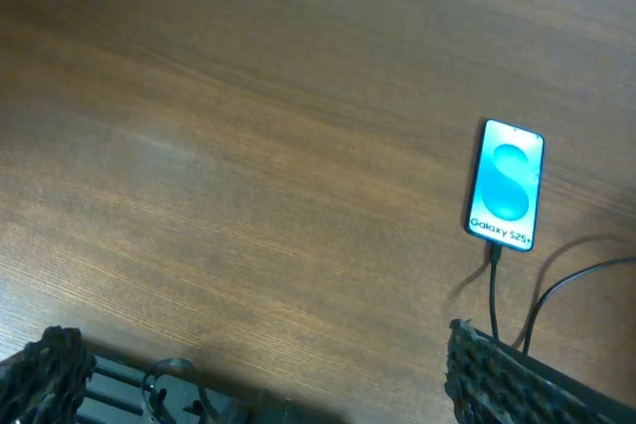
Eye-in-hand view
teleop here, will the phone at (503, 200) fit between the pads at 1 inch open? Yes or no?
=> No.
